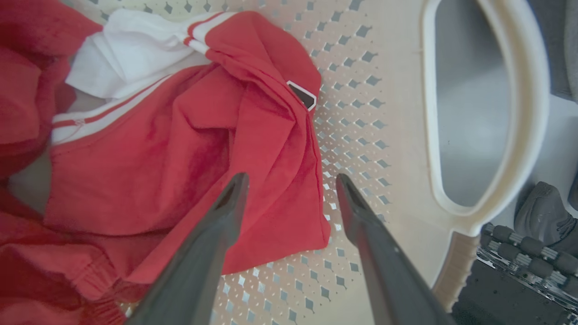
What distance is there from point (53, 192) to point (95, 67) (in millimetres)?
94

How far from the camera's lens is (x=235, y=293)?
0.545 ft

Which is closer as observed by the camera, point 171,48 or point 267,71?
point 267,71

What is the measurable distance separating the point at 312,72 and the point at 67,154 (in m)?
0.173

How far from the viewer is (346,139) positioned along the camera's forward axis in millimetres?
169

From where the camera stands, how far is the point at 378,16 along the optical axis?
0.382ft

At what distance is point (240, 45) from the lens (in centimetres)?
14.9

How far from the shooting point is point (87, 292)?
11.7 cm

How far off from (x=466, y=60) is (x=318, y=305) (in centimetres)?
37.8

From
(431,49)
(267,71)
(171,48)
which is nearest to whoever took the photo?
(431,49)

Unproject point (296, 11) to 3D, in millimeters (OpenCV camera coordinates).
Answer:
(5, -114, 152)

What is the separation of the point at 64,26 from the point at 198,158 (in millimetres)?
118

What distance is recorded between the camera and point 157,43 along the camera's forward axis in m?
0.167

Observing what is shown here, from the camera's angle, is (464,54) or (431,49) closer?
(431,49)

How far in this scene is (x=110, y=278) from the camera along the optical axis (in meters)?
0.125

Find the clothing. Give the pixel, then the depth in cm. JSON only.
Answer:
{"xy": [158, 158], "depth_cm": 15.4}

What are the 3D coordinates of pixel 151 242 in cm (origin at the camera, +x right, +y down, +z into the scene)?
(-9.5, 4.8, 14.8)

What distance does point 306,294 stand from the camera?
155 millimetres
